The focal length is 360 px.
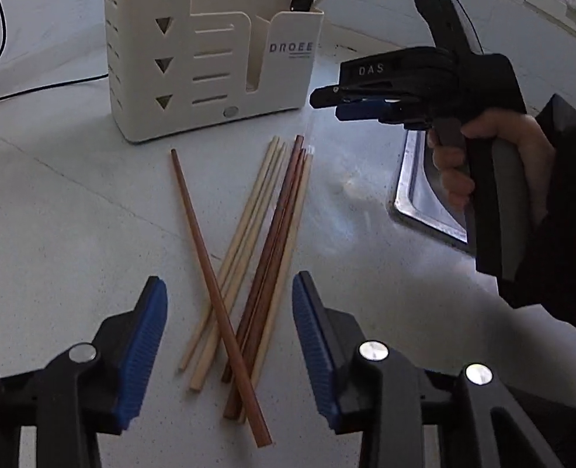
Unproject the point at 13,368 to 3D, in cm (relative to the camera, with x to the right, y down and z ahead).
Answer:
(-15.4, 8.5, 15.3)

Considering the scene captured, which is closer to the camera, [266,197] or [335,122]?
[266,197]

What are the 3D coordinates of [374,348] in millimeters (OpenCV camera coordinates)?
(21, 27, 81)

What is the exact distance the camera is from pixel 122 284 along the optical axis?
8.35 inches

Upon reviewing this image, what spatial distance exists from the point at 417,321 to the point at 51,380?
232 millimetres

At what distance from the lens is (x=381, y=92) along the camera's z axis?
249 millimetres

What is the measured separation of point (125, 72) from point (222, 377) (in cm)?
24.4

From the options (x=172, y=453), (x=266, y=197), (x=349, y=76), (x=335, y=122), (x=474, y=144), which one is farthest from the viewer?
(x=335, y=122)

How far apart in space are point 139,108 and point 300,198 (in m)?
0.161

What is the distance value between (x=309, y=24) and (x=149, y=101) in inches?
7.14

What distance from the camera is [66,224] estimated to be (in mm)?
232

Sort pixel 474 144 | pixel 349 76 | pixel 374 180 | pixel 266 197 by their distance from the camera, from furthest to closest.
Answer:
pixel 374 180
pixel 266 197
pixel 349 76
pixel 474 144

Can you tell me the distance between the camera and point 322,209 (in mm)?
298

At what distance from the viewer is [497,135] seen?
20.8 cm

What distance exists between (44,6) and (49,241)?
14.49 inches

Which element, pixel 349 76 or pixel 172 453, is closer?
pixel 172 453

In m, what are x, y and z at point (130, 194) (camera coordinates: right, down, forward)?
(-0.126, -0.031, 0.267)

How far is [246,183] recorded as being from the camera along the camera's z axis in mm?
302

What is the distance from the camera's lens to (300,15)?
1.009 ft

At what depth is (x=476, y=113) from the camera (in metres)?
0.208

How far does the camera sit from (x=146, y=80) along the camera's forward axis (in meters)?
0.265

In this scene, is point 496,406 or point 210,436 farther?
point 210,436

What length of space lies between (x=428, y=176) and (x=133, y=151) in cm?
31.8
